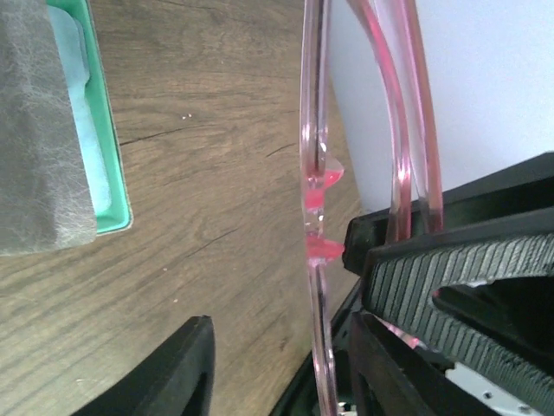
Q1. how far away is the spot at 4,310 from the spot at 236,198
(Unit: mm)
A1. 206 millimetres

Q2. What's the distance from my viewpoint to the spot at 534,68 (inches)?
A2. 18.3 inches

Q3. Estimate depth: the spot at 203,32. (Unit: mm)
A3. 332 millimetres

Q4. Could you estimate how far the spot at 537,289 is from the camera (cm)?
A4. 8.6 centimetres

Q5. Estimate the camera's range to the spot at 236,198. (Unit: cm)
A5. 34.8 centimetres

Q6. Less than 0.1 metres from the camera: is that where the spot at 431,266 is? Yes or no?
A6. yes

